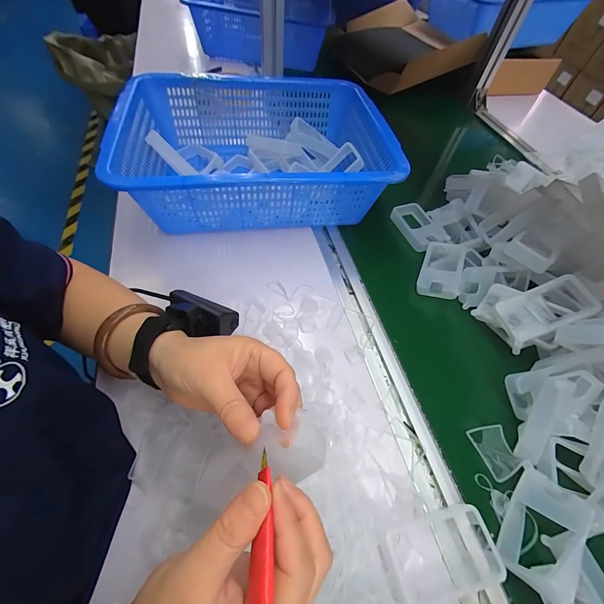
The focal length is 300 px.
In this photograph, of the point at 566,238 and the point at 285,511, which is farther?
the point at 566,238

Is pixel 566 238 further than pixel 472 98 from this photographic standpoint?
No

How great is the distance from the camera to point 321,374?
0.340 m

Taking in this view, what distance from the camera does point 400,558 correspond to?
0.255 meters

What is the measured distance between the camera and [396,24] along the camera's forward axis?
3.292 feet

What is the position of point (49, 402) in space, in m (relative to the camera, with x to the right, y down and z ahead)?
(-0.177, 0.070, 0.207)

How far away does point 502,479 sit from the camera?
301 mm

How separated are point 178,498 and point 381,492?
18.5cm

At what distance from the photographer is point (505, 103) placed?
2.956ft

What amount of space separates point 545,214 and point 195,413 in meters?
0.521

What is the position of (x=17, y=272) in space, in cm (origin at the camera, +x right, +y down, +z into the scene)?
(-22.0, -2.3, 22.8)

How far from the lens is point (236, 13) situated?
2.510ft

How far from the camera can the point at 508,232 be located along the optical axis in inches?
17.30

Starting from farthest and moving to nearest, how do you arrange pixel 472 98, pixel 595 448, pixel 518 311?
pixel 472 98, pixel 518 311, pixel 595 448

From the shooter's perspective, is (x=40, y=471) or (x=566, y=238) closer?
(x=40, y=471)

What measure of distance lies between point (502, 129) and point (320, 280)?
77.2 cm

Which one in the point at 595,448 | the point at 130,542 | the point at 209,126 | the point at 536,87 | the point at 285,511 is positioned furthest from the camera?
the point at 536,87

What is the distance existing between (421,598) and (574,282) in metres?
0.362

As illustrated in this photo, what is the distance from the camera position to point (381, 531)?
0.853ft

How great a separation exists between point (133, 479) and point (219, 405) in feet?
0.509

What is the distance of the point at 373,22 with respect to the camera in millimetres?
1012

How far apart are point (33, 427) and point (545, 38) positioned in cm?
152.3

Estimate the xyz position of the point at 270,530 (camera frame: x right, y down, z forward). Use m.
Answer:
(-0.016, 0.112, 0.145)
